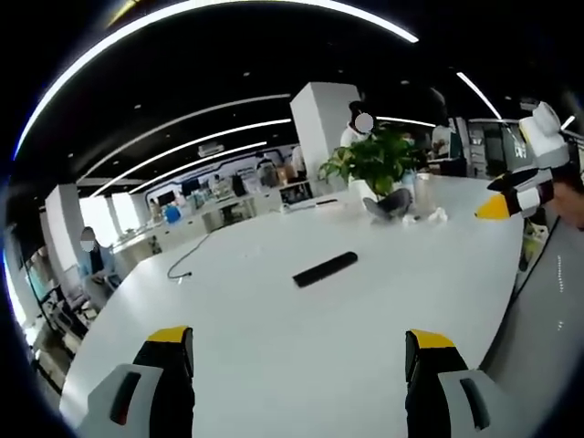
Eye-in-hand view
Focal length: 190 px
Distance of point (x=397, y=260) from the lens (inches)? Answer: Looks like 14.6 in.
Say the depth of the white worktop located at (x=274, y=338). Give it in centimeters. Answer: The white worktop located at (x=274, y=338) sits about 25.9 cm away.
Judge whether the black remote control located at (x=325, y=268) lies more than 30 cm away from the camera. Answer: yep
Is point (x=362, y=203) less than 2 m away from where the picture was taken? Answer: yep
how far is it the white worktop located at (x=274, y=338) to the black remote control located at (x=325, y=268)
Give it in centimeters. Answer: approx 18.8 cm
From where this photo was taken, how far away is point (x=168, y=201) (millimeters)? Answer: Roughly 4339 mm from the viewpoint.
